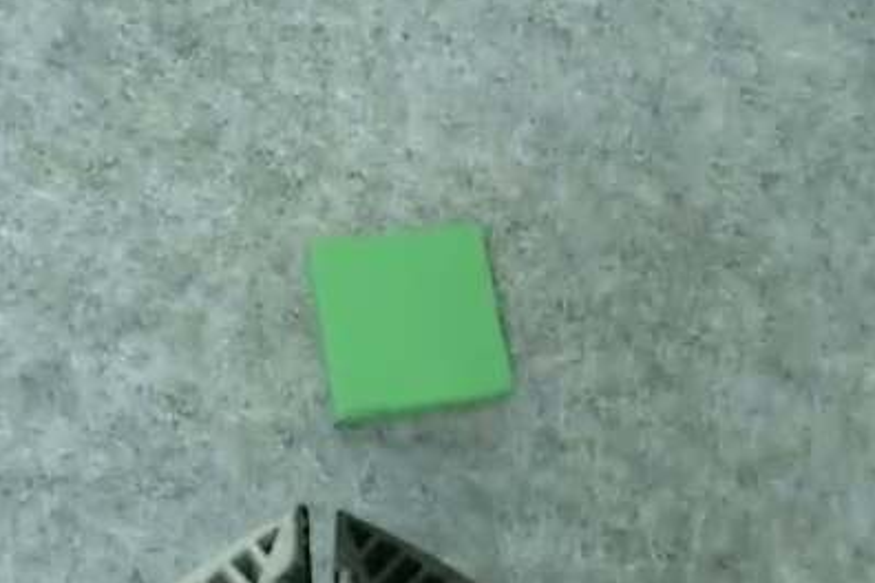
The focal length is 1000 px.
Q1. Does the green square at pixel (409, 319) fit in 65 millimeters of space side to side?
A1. yes

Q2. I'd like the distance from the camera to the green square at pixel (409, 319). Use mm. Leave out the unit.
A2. 173

